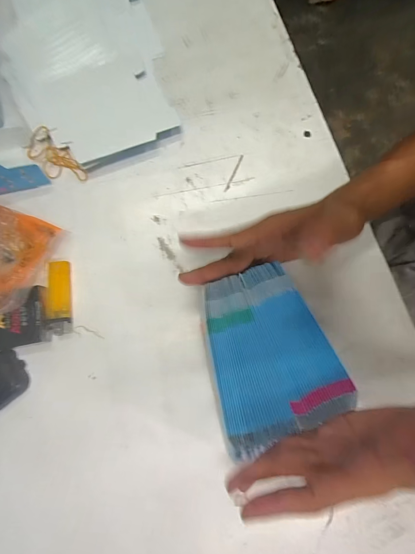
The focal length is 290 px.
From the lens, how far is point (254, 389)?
25.5cm

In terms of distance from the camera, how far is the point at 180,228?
1.129 feet

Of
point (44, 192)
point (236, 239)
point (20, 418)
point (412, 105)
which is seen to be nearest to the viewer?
point (236, 239)

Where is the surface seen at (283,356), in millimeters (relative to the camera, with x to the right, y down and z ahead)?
(68, 70, 261)

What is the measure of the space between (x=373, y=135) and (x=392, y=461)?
3.821 ft

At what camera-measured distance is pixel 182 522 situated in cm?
28.6

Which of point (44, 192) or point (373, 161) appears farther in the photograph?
point (373, 161)

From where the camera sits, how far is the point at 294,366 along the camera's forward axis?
0.258 metres

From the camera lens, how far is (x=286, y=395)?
252 millimetres

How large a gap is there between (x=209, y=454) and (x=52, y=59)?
50.2 cm

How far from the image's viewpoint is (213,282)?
0.276 meters

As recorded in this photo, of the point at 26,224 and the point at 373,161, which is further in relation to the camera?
the point at 373,161

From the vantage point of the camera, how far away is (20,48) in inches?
14.94

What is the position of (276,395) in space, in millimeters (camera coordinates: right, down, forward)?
(60, 103, 253)

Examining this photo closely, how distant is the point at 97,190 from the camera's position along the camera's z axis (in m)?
0.353

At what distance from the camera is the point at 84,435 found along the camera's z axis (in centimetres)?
30.3

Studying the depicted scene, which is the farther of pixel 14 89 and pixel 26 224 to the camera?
pixel 14 89

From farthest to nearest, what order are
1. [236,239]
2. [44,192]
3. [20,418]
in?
[44,192], [20,418], [236,239]

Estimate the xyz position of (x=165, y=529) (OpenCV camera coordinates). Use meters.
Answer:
(-0.042, 0.247, 0.286)

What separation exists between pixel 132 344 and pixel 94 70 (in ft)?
1.123

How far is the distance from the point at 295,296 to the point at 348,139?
101.7 cm

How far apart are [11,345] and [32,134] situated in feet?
0.830

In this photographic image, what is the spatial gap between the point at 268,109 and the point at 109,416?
40.3 centimetres
